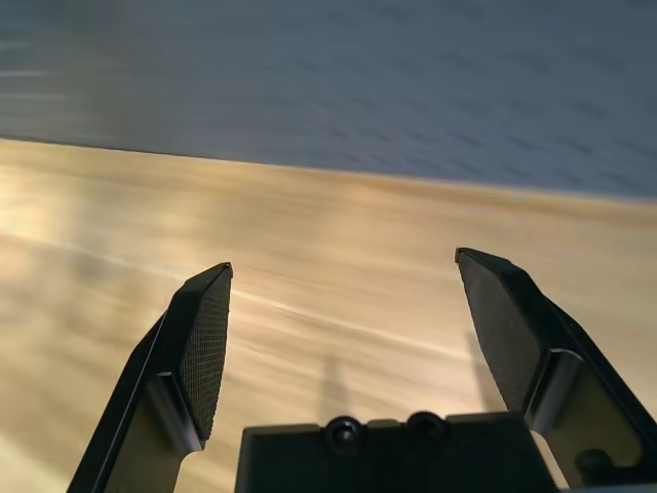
Q1. what depth is pixel (601, 338) at
Answer in m. Just the number.
A1. 0.202

